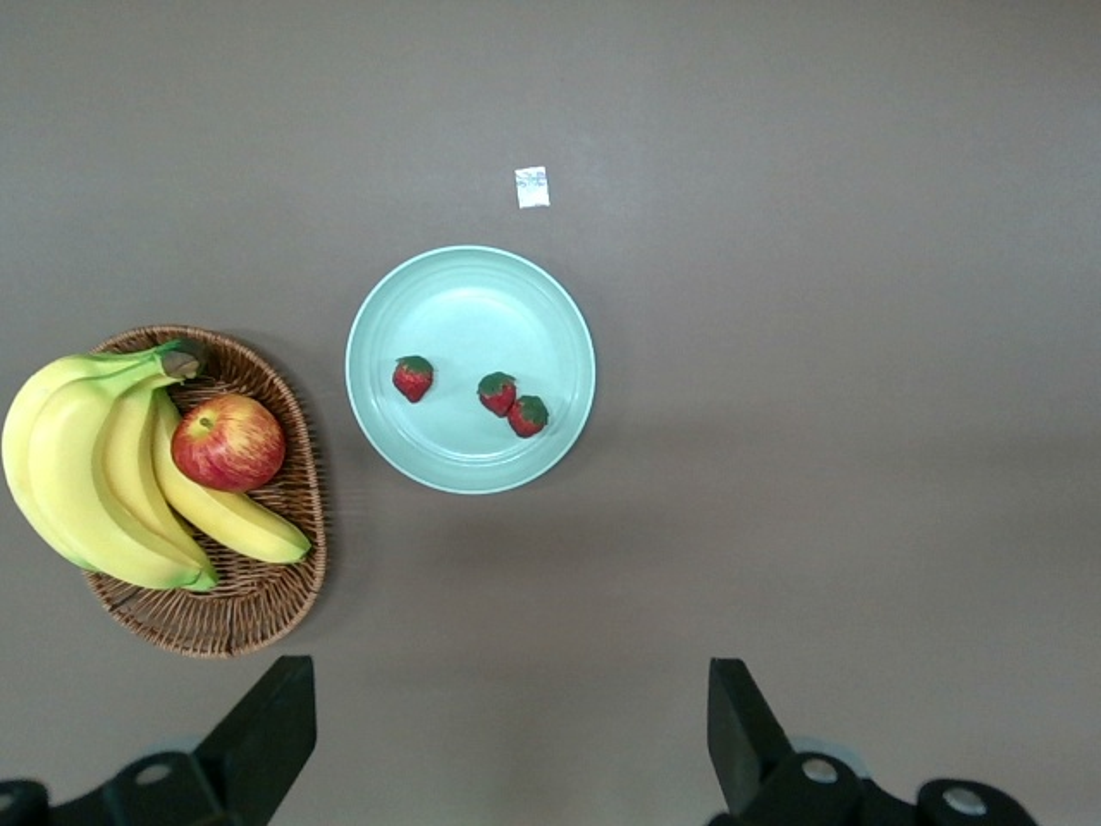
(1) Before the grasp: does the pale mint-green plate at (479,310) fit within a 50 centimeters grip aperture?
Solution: Yes.
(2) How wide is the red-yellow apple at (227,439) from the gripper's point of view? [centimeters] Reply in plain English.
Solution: Width-wise, the red-yellow apple at (227,439) comes in at 7.8 centimeters.
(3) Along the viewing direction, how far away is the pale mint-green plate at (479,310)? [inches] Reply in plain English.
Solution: The pale mint-green plate at (479,310) has a depth from the camera of 21.3 inches.
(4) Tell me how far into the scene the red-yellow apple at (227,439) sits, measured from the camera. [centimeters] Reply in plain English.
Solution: From where the picture was taken, the red-yellow apple at (227,439) is about 48.7 centimeters away.
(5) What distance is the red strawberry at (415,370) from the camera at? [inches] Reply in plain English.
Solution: The depth of the red strawberry at (415,370) is 20.3 inches.
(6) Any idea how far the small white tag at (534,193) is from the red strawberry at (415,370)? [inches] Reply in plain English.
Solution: Going straight from the small white tag at (534,193) to the red strawberry at (415,370) covers 6.6 inches.
